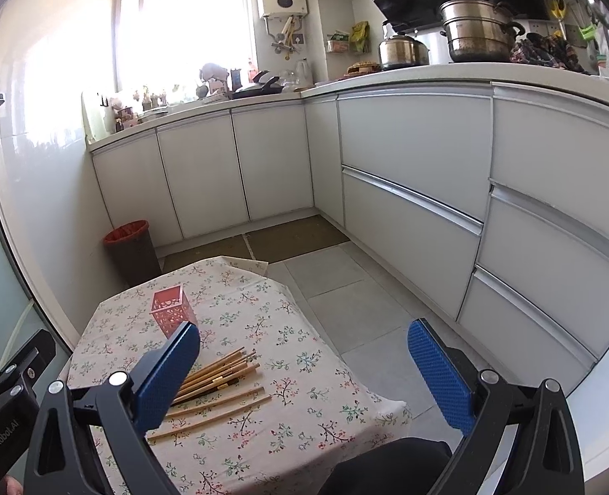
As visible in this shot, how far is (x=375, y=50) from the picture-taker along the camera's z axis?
4.205ft

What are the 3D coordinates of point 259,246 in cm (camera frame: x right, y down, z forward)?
(-24.4, -0.5, 138.6)

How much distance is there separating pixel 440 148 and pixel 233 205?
1.126 meters

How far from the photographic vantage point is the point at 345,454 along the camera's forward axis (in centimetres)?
30.1

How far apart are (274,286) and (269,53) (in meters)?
1.775

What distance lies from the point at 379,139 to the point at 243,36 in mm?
1567

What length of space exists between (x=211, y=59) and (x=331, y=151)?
4.195 ft

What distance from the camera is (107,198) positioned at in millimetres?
1094

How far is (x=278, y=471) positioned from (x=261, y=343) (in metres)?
0.263

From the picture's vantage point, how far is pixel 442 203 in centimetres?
62.8

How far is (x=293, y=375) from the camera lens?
41.5 cm

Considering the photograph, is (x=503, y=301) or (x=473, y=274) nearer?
(x=503, y=301)

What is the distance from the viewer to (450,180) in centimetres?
57.6

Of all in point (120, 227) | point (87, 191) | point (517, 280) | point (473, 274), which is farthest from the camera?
point (120, 227)

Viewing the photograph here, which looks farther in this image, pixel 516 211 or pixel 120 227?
pixel 120 227

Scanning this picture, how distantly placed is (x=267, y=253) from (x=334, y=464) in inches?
42.96

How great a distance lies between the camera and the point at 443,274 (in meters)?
0.696

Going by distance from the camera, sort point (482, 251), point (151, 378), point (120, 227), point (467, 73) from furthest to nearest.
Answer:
1. point (120, 227)
2. point (482, 251)
3. point (467, 73)
4. point (151, 378)

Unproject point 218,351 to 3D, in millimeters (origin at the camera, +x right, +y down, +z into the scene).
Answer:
(-173, 208, 474)

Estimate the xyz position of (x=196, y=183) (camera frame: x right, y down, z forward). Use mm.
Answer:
(-576, -341, 1274)

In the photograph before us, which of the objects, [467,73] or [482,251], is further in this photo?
[482,251]

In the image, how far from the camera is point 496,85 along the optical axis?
0.329m

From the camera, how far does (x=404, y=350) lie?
0.719 m
